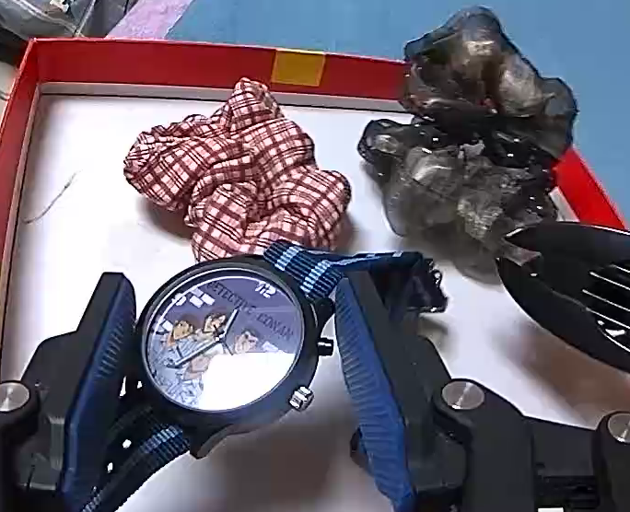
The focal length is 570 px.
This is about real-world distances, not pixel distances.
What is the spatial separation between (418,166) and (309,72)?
81mm

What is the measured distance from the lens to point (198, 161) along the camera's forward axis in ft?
0.61

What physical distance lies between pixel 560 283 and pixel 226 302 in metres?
0.12

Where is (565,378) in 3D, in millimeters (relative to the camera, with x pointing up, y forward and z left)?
(-52, 208, -100)

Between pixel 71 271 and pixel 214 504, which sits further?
pixel 71 271

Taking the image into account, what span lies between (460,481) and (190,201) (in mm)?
141

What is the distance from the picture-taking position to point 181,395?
0.11m

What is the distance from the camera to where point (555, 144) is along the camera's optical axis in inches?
9.03

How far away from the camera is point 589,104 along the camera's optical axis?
370 mm

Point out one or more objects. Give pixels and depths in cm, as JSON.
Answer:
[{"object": "dark grey organza scrunchie", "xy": [472, 143], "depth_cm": 22.9}, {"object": "red-rimmed tray", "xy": [7, 152], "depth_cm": 17.7}, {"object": "red checked scrunchie", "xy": [242, 170], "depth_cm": 18.7}, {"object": "cartoon-face watch", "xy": [224, 345], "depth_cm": 11.4}]

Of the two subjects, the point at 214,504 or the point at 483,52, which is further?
the point at 483,52

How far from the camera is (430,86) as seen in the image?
0.23m

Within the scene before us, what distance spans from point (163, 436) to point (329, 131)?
186 mm

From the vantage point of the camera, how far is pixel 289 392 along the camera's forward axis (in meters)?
0.11

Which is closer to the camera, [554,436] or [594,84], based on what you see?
[554,436]

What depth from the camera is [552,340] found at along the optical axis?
21.8 cm

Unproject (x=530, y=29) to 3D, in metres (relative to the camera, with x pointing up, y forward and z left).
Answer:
(0.181, 0.427, -0.188)

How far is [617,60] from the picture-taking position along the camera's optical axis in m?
0.44
